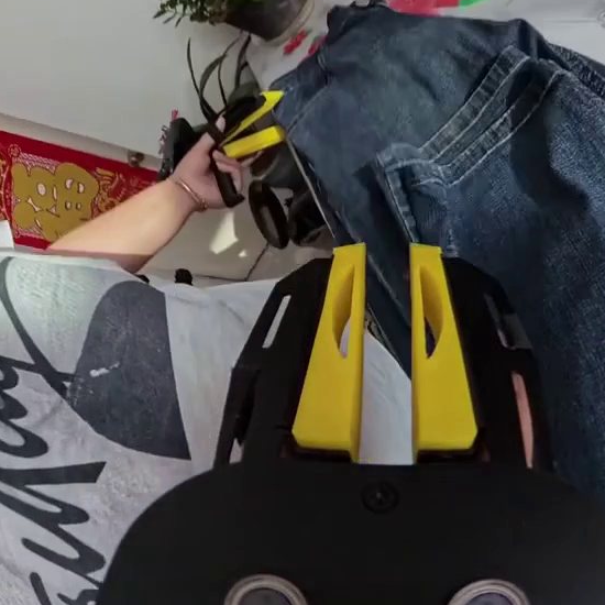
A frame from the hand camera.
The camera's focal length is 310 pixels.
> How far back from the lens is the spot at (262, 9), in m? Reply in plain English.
The depth at the spot at (262, 9) is 0.719 m.
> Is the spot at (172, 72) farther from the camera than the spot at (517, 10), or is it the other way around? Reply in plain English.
Out of the spot at (172, 72) and the spot at (517, 10), the one further from the camera is the spot at (172, 72).
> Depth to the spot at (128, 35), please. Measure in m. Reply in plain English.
The depth at the spot at (128, 35) is 1.023 m.
